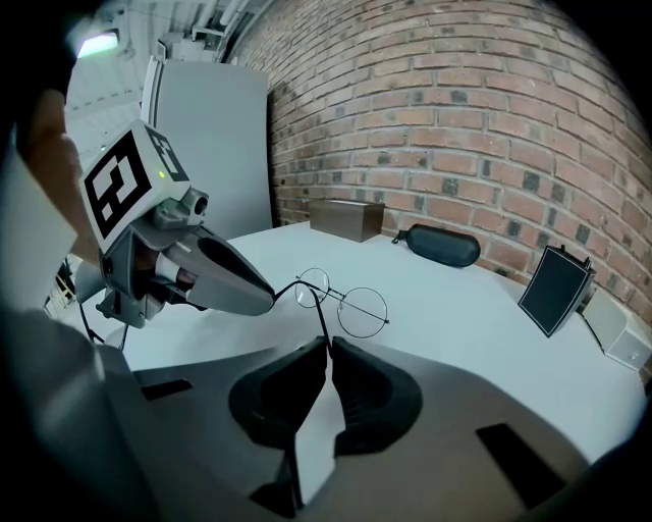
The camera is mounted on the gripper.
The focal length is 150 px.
the spot at (211, 343) z-depth	6 inches
distance camera to the spot at (263, 138)	23 inches
farther of the spot at (419, 244) and the spot at (411, 321)	the spot at (419, 244)
the spot at (306, 229) vs the spot at (338, 282) nearer	the spot at (338, 282)
the spot at (273, 260) depth value	12 inches
